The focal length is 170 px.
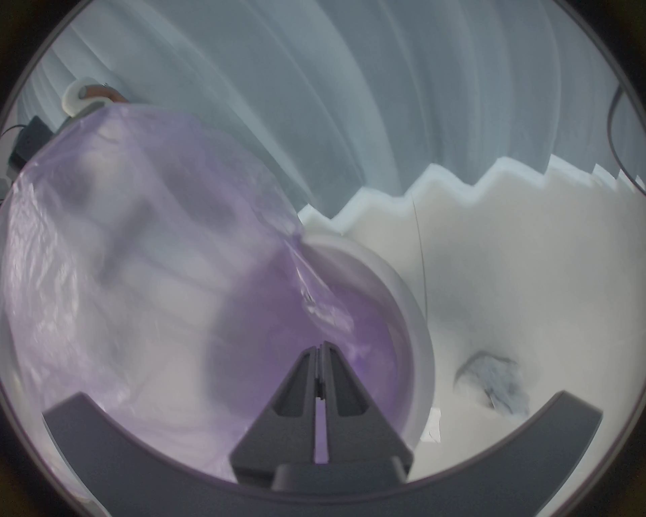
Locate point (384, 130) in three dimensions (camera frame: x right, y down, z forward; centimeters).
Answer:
(11.4, -23.8, 26.5)

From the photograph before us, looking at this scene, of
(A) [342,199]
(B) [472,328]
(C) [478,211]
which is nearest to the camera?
(B) [472,328]

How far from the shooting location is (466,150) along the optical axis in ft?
0.86

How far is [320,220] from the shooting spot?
0.55m

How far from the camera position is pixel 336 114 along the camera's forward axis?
0.987 ft

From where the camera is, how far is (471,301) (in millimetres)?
233

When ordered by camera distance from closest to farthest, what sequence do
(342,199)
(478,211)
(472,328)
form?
(472,328), (478,211), (342,199)

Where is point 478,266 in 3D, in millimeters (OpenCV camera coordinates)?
(280, 13, 246)

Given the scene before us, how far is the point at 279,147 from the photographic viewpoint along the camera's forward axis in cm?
29.9

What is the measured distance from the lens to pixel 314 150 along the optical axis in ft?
1.07

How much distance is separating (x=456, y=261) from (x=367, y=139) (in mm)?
306

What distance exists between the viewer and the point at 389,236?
1.266 feet

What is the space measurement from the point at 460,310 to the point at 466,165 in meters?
0.32

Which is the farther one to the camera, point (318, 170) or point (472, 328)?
point (318, 170)

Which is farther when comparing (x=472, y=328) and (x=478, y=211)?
(x=478, y=211)

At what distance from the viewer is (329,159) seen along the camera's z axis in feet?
1.16

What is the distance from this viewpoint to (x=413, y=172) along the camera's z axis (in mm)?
346

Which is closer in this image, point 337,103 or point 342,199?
point 337,103

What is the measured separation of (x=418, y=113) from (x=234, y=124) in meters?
0.41

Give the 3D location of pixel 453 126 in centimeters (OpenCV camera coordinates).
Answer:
(26.7, -26.9, 24.5)

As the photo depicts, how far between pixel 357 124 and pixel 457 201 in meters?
0.28

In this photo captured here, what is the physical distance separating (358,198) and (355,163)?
0.308ft

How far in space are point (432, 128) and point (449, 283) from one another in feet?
1.08
